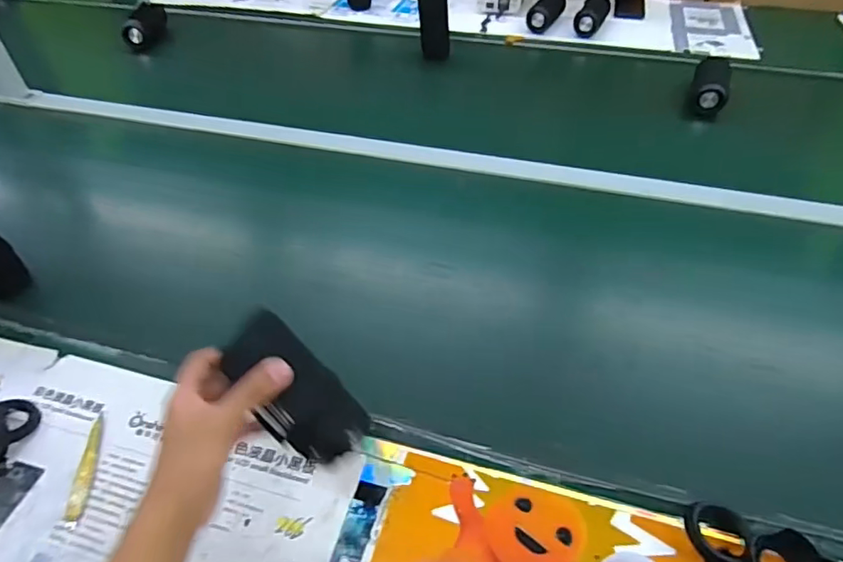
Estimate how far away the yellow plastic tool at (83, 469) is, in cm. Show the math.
Edges: (104, 415), (68, 524)
True size across the view ≈ 12.0 cm
Size in the image = √((104 - 68)² + (524 - 415)²) = 115 px
Focal length ≈ 540 px
Depth = focal length · true size / size in the image = 540 · 12.0 / 115 = 56.3 cm
